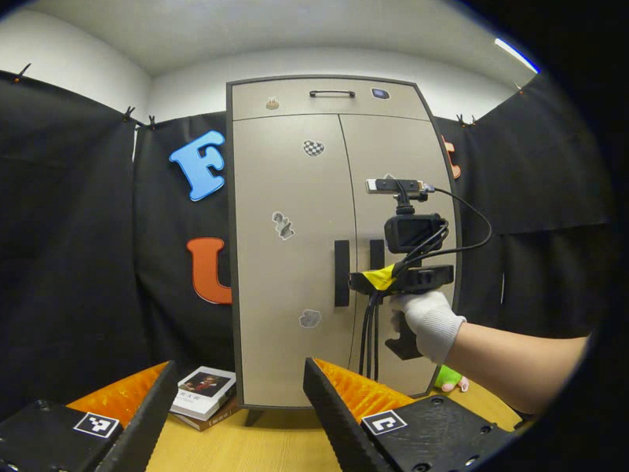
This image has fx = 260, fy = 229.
the cabinet at pixel (287, 284) distance from lens (centimetres): 49
farther one between the spot at (39, 254) and the spot at (102, 300): spot at (102, 300)
depth at the spot at (334, 268) (centimetres): 48
the spot at (427, 153) z distance from camera (centimetres): 54
